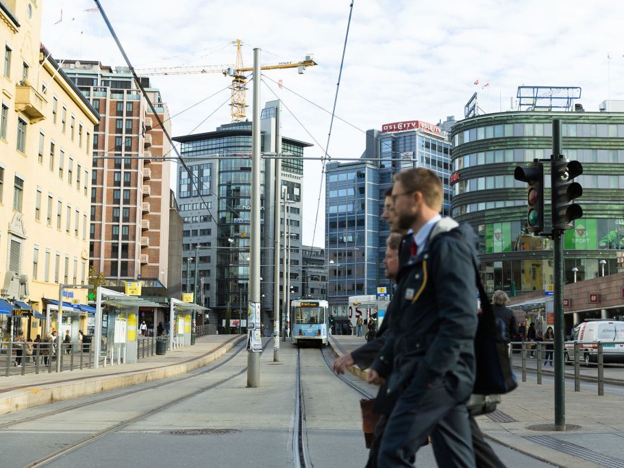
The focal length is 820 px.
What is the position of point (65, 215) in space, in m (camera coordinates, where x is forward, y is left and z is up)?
(49.54, 14.83, 1.11)

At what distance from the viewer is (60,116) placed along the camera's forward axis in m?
47.8

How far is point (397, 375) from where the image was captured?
3.84 meters

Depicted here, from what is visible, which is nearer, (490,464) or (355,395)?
(490,464)

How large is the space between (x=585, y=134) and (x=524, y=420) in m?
59.5

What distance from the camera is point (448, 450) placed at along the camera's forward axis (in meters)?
3.79

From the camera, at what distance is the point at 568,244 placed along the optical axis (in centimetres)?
6622

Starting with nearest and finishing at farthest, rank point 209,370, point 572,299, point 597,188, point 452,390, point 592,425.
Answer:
point 452,390
point 592,425
point 209,370
point 572,299
point 597,188

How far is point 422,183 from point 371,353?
1.22m

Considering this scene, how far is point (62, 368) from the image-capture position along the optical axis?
84.8 ft

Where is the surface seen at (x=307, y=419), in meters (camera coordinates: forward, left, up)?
(12.13, 0.06, -2.74)

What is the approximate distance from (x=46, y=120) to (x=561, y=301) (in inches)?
1550

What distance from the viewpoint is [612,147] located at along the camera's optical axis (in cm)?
6633

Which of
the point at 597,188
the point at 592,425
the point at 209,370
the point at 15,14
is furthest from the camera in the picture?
the point at 597,188

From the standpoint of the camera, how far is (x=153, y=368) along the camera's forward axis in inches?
1015

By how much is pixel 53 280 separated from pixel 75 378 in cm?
2906

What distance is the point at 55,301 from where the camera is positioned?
46.1 metres

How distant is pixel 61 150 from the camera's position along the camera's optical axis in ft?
157

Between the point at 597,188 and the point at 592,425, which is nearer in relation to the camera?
the point at 592,425

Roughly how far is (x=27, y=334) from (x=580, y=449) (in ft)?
125

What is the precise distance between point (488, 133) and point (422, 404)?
68401 mm

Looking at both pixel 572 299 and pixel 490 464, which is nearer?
pixel 490 464

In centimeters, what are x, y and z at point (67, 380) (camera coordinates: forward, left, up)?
(1887, 560, -336)
